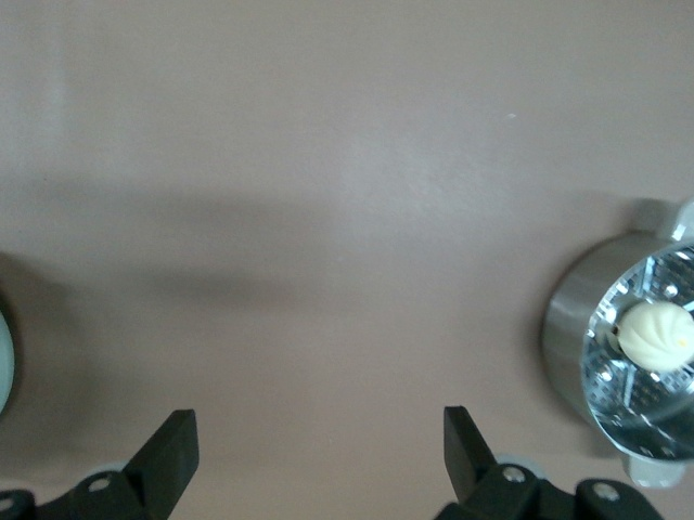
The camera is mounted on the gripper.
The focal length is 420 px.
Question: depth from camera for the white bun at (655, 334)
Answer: The camera is 45 cm from the white bun at (655, 334).

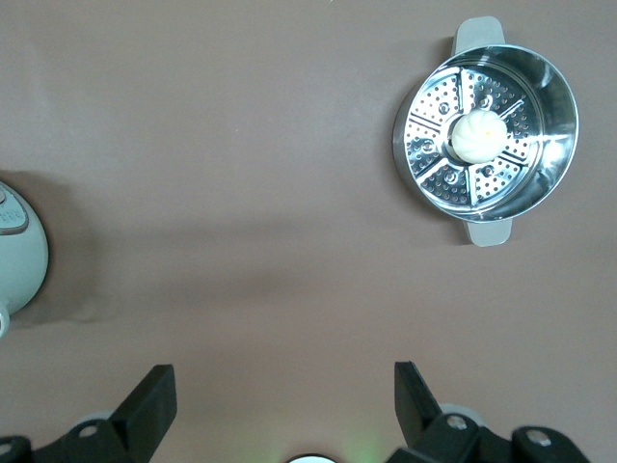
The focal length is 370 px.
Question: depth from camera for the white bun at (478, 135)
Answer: The camera is 54 cm from the white bun at (478, 135).

